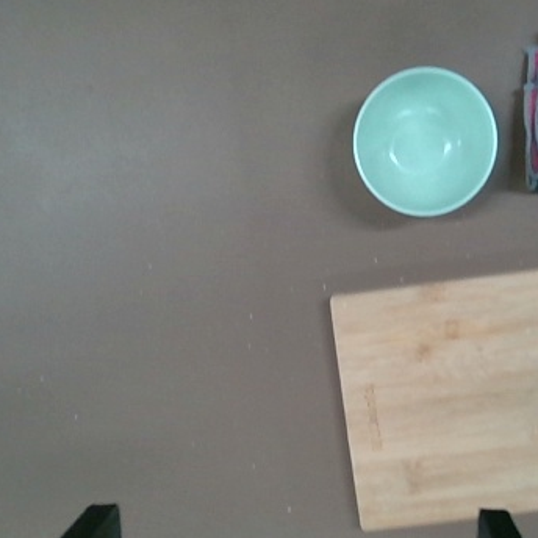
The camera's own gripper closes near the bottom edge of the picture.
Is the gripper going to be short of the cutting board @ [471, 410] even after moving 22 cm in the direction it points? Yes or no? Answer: Yes
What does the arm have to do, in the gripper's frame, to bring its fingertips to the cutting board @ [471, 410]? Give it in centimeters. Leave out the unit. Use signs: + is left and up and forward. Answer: -13.6, -9.2, 40.9
